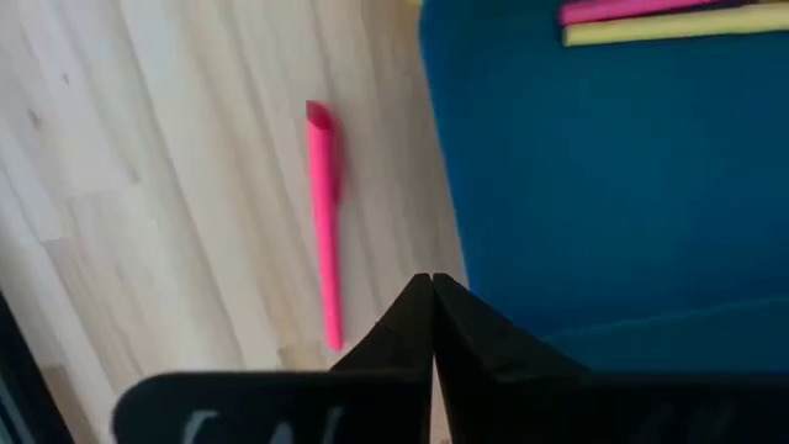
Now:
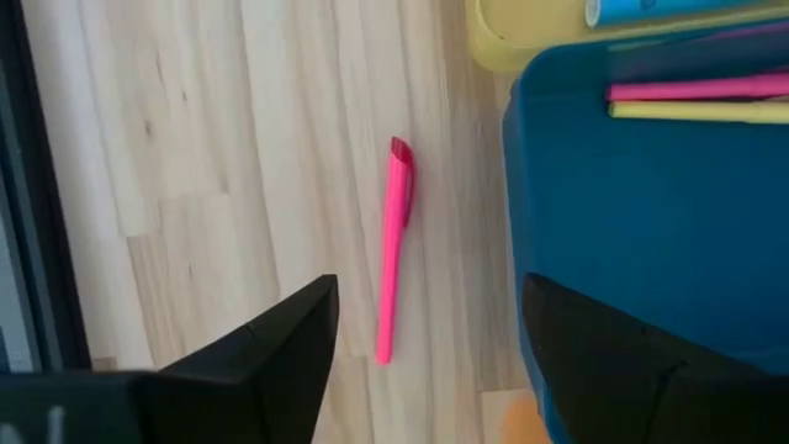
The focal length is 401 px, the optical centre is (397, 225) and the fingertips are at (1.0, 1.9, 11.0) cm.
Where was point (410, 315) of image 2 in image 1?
[356, 281]
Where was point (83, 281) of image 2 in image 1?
[9, 292]
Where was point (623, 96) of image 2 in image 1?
[577, 18]
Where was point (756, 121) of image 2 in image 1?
[751, 29]
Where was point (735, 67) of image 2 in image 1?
out of view
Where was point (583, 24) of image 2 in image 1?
out of view
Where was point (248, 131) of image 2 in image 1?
[146, 110]
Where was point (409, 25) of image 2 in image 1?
out of view
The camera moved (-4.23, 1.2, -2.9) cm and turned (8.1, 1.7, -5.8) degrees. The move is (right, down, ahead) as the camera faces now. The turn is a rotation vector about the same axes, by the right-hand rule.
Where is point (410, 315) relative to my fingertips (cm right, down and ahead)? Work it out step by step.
In image 1: (356, 281)
Lens distortion: small
With the camera's turn undone = (356, 281) rotated by (-8.1, -1.7, 5.8) degrees = (334, 335)
Disparity in x = 334 − 410 = -76 px
Pixels from centre = 334 − 397 = -63 px
Depth = (focal length × move right − pixels from centre × move ahead) / disparity = (401 × (-4.23) − (-63) × (-2.9)) / (-76) = (-1696.23 − 182.7) / (-76) = -1878.93 / (-76) = 24.7 cm
Right of the camera = (x − centre x) × depth / focal length = (410 − 397) × 24.7 / 401 = 0.8 cm
Down from the camera = (y − centre y) × depth / focal length = (315 − 225) × 24.7 / 401 = 5.5 cm
Offset = (right, down, depth) − fingertips = (0.8, 5.5, 24.7) − (1.0, 1.9, 11.0) = (-0.2, 3.6, 13.7) cm
Between the fingers? no
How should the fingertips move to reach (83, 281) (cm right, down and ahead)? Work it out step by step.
In image 1: (9, 292)
Lens distortion: small
With the camera's turn undone = (9, 292) rotated by (-8.1, -1.7, 5.8) degrees = (-34, 312)
Disparity in x = -34 − 83 = -117 px
Pixels from centre = -34 − 397 = -431 px
Depth = (focal length × move right − pixels from centre × move ahead) / disparity = (401 × (-4.23) − (-431) × (-2.9)) / (-117) = (-1696.23 − 1249.9) / (-117) = -2946.13 / (-117) = 25.2 cm
Right of the camera ≈ -20.1 cm
Down from the camera ≈ 3.6 cm
Offset = (right, down, depth) − fingertips = (-20.1, 3.6, 25.2) − (1.0, 1.9, 11.0) = (-21.1, 1.7, 14.2) cm
Between the fingers? no
